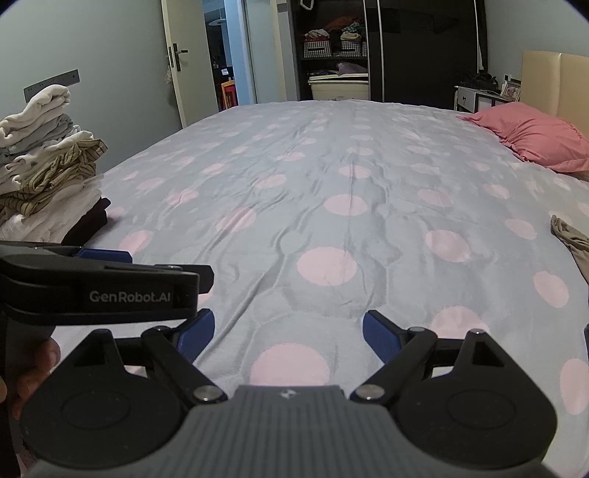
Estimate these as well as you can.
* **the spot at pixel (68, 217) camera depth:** 380 mm.
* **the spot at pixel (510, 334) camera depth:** 225 mm.
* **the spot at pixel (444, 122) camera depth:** 1007 mm.
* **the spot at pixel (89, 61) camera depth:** 1143 mm.
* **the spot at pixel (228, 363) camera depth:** 247 mm.
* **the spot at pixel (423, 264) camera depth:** 332 mm.
